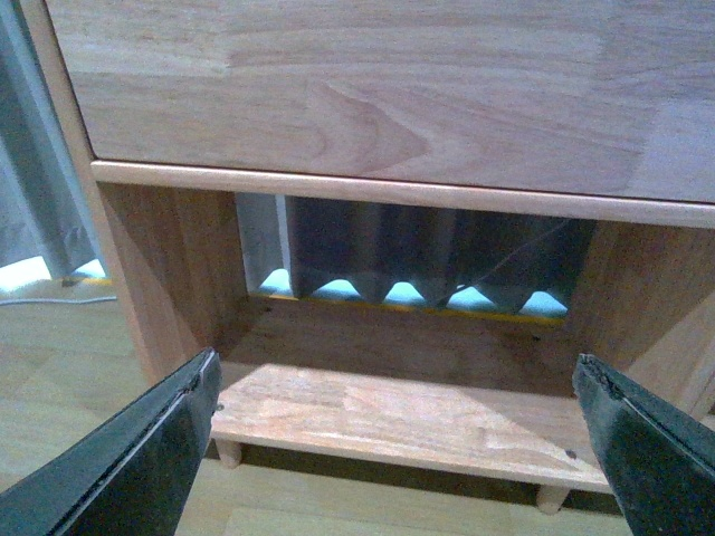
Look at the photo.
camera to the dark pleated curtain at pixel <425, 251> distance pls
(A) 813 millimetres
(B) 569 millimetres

(A) 813 millimetres

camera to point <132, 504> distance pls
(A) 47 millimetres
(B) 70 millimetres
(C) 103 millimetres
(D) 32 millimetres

(B) 70 millimetres

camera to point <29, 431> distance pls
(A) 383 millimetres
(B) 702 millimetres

(B) 702 millimetres

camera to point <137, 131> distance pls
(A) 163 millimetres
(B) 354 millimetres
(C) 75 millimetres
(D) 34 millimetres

(B) 354 millimetres

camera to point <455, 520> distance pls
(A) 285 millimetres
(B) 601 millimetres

(B) 601 millimetres

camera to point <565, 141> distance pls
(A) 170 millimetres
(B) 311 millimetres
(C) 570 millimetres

(B) 311 millimetres

